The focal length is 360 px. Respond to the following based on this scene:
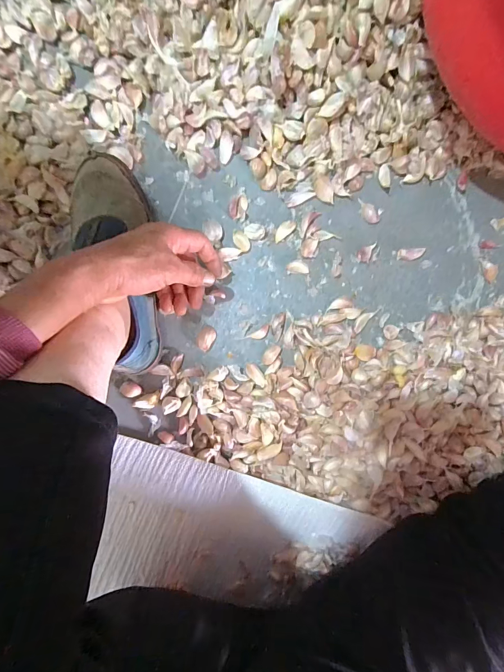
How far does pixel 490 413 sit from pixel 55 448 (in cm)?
45.5

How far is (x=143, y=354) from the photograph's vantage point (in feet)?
1.30

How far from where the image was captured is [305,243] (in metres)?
0.43

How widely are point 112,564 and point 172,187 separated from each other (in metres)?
0.47

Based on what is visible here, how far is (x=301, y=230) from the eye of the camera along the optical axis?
443 millimetres

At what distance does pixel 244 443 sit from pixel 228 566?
0.545 feet

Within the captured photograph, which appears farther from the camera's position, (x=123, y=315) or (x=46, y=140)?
(x=46, y=140)

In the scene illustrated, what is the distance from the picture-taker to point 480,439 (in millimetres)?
402

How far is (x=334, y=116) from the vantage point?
42.5 centimetres

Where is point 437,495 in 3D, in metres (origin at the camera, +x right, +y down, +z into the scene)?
(0.230, 0.200, 0.409)

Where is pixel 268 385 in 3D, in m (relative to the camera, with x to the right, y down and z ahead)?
(0.020, 0.063, 0.425)

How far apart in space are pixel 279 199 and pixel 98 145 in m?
0.20

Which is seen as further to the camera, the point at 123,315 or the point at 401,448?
the point at 401,448

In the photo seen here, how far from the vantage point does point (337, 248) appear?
445mm

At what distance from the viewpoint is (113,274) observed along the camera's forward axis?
30.9cm

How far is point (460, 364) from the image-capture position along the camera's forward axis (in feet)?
1.36

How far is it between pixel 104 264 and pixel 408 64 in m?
0.37

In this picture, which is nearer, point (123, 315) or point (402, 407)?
point (123, 315)

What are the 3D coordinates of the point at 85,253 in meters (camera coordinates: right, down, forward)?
(-0.132, -0.062, 0.303)

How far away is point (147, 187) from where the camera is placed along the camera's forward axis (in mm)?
451

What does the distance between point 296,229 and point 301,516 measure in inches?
13.58
